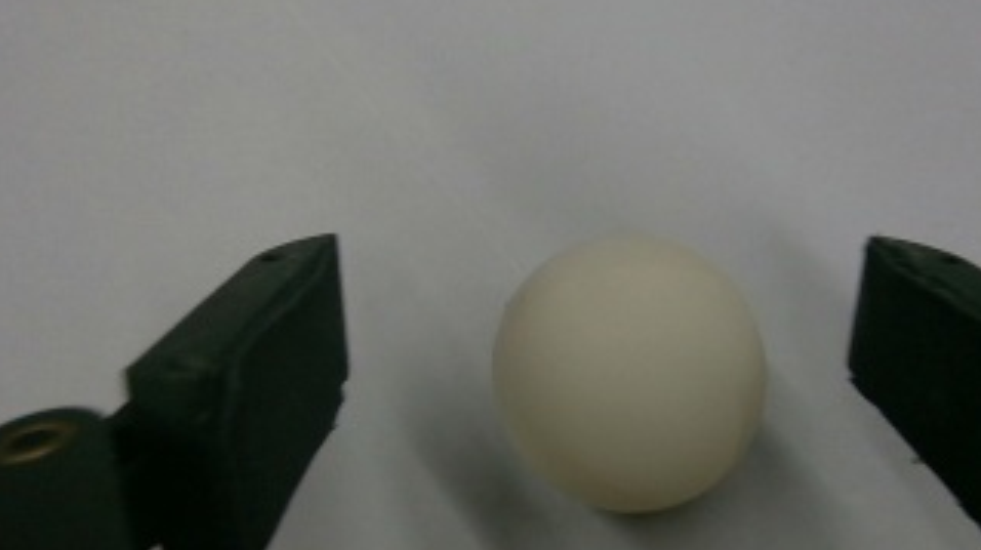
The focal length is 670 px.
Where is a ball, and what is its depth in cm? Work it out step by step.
Location: (631, 370)
Opposite edges: (628, 238), (628, 511)
Size in the image = 511 − 238 = 273 px
Actual size ≈ 3.7 cm
Depth = focal length × actual size ÷ size in the image = 670 × 3.7 ÷ 273 = 9.1 cm
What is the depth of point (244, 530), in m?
0.06
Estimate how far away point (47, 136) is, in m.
0.13
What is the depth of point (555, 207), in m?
0.13
